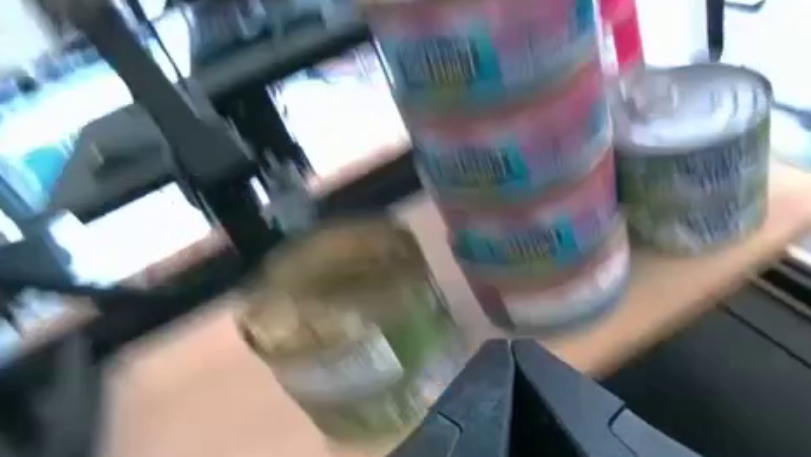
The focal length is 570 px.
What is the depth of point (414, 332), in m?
0.24
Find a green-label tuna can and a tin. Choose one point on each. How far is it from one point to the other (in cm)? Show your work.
Green-label tuna can: pixel (692, 110), depth ≈ 26.1 cm
Tin: pixel (539, 235), depth ≈ 23.4 cm
Offset in the image plane ≈ 9.6 cm
Depth offset = 26.1 − 23.4 = 2.7 cm
Total distance = √(offset in the image plane² + depth offset²) = √(9.6² + 2.7²) = 10.0 cm
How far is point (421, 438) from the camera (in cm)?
6.7
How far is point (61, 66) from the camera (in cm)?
248.0
